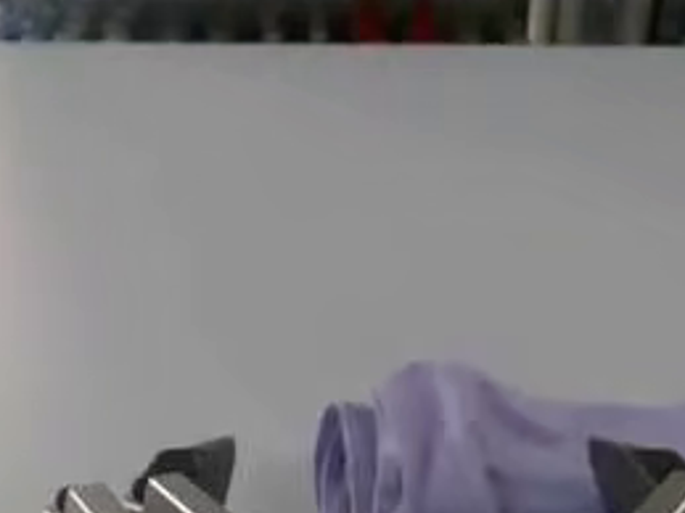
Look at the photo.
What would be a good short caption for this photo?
Gripper reaching toward crumpled purple fabric
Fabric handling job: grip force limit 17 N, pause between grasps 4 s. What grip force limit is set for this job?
The grip force limit is 17 N.
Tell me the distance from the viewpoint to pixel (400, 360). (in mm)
347 mm
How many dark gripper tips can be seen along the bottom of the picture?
Two.
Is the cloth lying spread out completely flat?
No, it's bunched up.
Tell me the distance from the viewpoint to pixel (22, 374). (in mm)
340 mm
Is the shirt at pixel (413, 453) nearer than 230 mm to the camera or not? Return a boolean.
False
